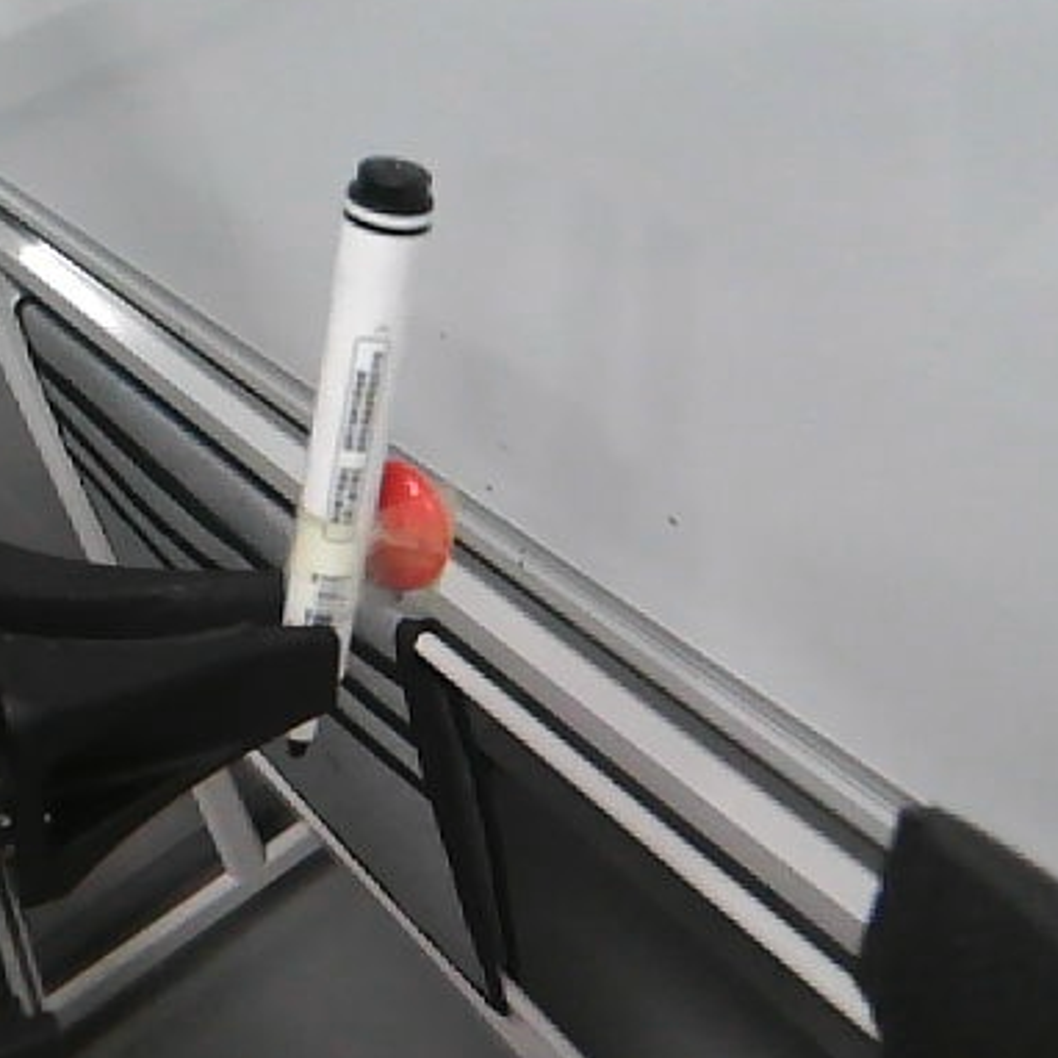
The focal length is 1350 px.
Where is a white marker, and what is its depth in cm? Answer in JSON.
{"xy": [389, 203], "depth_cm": 21.9}
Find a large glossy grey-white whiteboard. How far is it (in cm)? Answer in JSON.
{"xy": [837, 294], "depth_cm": 24.9}
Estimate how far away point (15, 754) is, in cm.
22.8
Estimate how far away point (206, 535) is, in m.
0.72
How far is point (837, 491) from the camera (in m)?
0.28
